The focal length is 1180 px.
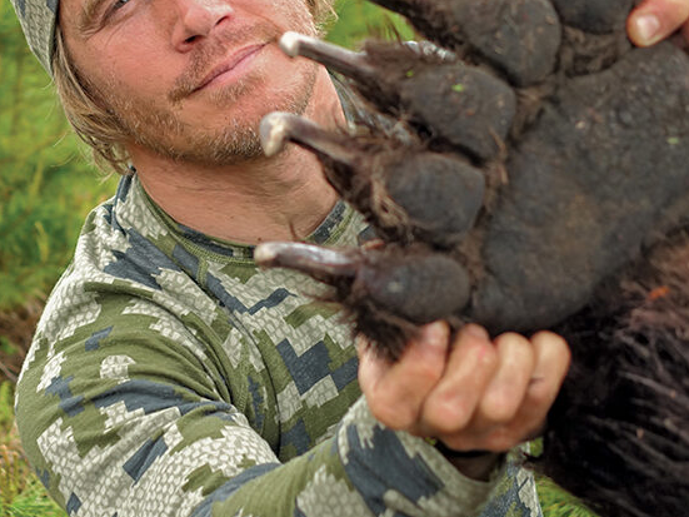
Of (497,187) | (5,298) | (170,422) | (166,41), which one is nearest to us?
(497,187)

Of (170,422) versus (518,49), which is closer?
(518,49)

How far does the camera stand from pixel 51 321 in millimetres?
1912

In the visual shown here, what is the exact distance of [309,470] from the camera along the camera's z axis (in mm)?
1283

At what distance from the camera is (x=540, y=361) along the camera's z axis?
114cm

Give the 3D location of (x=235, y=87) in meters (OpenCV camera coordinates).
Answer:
(-0.17, -0.27, 1.87)

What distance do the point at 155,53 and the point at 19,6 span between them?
1.59 feet

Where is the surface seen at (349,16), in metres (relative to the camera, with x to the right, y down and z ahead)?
(0.02, -1.01, 4.92)

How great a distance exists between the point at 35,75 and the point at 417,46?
3.28 m

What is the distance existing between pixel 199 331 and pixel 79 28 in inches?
24.3

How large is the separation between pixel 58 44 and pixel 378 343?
135 cm

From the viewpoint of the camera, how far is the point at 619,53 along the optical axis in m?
1.18

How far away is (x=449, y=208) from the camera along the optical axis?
1067 millimetres

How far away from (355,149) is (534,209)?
6.9 inches

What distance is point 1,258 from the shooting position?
426cm

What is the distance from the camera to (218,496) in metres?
1.42

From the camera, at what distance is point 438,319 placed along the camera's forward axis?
3.56ft

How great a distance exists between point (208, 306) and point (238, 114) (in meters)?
0.31

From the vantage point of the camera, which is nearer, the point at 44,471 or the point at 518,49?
the point at 518,49

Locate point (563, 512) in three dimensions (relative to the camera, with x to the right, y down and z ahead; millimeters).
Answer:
(502, 585, 2806)

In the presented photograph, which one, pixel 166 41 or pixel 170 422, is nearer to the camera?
pixel 170 422

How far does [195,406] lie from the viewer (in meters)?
1.62

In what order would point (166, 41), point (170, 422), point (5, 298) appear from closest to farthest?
point (170, 422) → point (166, 41) → point (5, 298)
